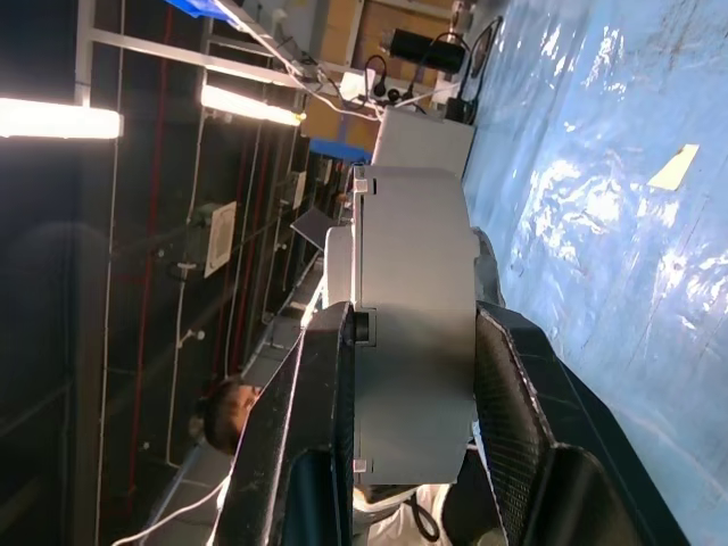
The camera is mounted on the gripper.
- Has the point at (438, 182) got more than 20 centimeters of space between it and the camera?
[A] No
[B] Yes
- [A]
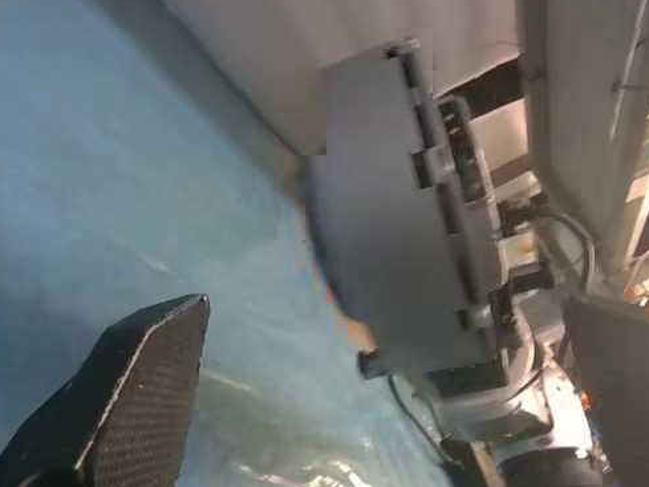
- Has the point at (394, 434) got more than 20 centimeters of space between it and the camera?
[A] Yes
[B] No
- [A]
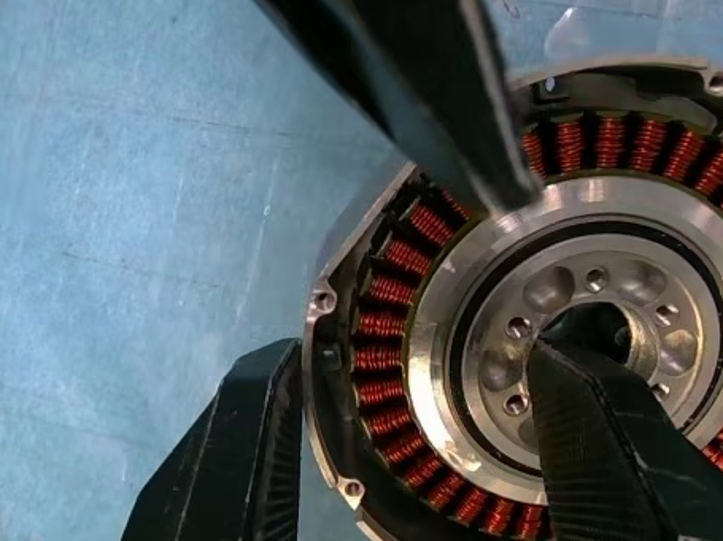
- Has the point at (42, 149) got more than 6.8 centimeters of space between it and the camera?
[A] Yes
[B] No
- [A]
